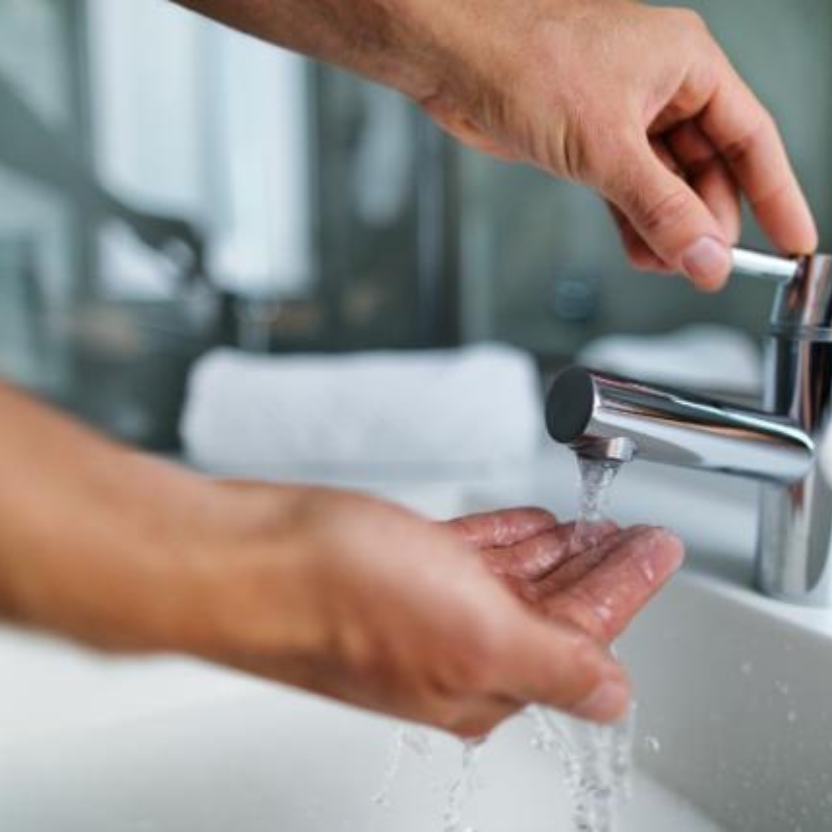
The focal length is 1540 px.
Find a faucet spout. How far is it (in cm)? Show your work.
Position in the image: (674, 428)
Opposite edges: (546, 401), (811, 457)
Size in the image = sqrt((811 - 546)^2 + (457 - 401)^2) = 271 px
True size: about 12.8 cm
Depth = focal length * true size / size in the image = 1540 * 12.8 / 271 = 72.7 cm
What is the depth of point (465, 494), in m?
1.03
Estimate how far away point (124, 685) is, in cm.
90.0
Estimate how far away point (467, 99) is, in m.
0.85
